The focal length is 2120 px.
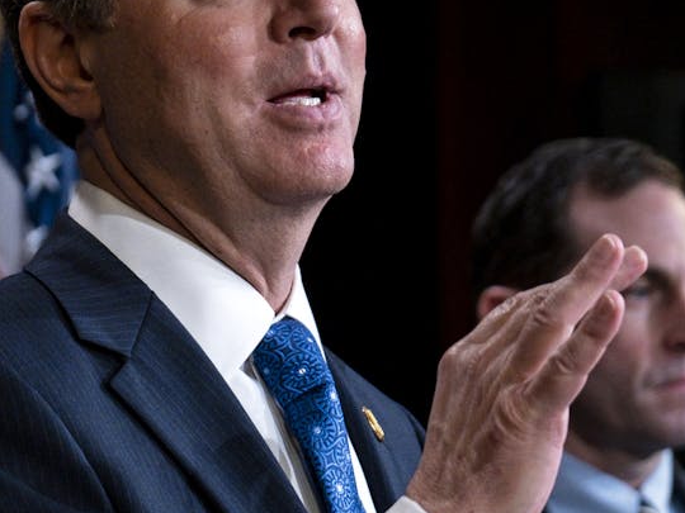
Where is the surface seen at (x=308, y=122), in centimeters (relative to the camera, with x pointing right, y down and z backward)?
(-3, -13, -199)

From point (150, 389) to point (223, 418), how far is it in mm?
69

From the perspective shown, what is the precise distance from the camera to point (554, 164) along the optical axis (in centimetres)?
360

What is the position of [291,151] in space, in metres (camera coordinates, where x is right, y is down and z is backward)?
(-0.05, -0.10, -1.97)

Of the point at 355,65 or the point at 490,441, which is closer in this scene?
the point at 490,441

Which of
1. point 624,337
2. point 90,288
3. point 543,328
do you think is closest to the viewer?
point 543,328

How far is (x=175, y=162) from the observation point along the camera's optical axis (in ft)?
6.56

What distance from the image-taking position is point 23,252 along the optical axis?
13.9 ft

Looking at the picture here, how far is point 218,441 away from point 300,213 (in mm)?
269

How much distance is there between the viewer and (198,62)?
6.54ft

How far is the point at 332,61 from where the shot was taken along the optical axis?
199 cm

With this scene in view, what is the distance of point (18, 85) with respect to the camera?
4351mm

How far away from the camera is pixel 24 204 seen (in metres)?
4.31

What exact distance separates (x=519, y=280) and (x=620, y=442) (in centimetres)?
37

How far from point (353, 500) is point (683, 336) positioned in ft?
5.14

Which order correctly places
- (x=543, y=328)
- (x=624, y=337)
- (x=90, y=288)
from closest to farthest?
(x=543, y=328) < (x=90, y=288) < (x=624, y=337)

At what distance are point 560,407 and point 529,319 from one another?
7cm

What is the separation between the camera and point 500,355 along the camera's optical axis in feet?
5.51

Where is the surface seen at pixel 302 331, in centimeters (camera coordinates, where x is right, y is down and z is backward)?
(-4, 7, -201)

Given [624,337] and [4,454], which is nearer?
[4,454]

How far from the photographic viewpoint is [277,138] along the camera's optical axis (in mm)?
1978

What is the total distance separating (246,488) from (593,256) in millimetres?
389

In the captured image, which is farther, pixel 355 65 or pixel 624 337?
pixel 624 337
